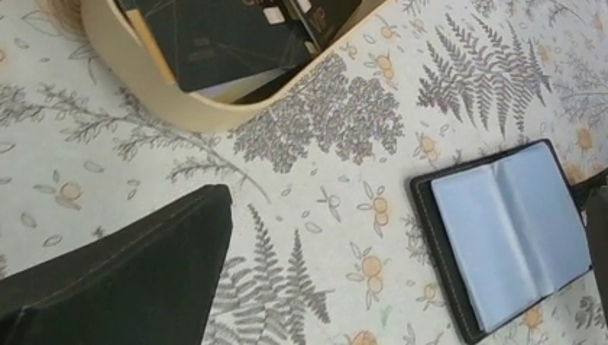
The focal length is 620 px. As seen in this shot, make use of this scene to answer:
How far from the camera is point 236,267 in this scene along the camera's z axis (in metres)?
0.310

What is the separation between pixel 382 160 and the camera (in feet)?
1.226

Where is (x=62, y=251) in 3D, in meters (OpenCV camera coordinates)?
(-0.095, 0.031, 0.275)

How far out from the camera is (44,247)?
0.272 meters

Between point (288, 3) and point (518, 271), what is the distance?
0.223 metres

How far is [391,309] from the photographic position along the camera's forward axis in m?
0.347

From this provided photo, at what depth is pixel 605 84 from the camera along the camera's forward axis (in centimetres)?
53.7

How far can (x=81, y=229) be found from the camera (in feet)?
0.921

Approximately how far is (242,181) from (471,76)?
203mm

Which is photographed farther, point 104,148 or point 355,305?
point 355,305

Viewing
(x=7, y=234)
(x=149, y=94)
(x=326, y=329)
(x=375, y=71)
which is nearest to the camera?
(x=7, y=234)

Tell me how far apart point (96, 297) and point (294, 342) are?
0.229m

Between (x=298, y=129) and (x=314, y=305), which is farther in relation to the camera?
(x=298, y=129)

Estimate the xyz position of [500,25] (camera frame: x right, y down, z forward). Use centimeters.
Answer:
(15.6, -11.7, 47.4)

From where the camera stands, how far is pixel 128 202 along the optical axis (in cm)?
29.3

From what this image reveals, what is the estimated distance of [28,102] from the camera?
284mm

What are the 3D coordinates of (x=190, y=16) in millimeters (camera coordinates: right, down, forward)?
(-49, -70, 285)

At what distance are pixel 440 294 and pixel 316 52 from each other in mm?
159

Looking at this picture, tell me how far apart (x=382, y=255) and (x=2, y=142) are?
192mm

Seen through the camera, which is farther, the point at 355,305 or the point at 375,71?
the point at 375,71

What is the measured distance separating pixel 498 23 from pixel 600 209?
1.233ft

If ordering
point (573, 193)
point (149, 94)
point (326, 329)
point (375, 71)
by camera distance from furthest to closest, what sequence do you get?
point (573, 193)
point (375, 71)
point (326, 329)
point (149, 94)

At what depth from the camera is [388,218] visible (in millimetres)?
363
